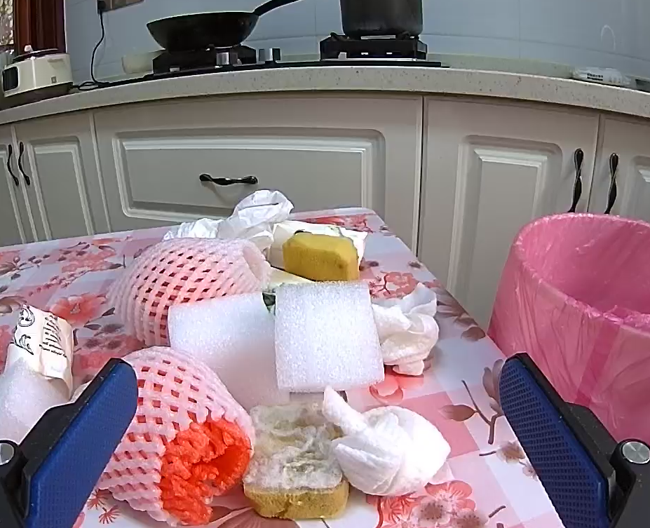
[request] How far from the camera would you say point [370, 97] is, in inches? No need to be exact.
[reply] I'd estimate 26 inches.
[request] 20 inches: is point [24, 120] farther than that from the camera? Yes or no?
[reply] yes
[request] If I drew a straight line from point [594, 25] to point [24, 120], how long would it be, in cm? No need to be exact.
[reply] I get 163 centimetres.
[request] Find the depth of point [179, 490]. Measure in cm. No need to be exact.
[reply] The depth is 16 centimetres.
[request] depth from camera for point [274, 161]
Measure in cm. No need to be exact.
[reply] Close to 78 centimetres.
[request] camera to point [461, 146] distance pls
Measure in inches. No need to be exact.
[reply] Maybe 26 inches.
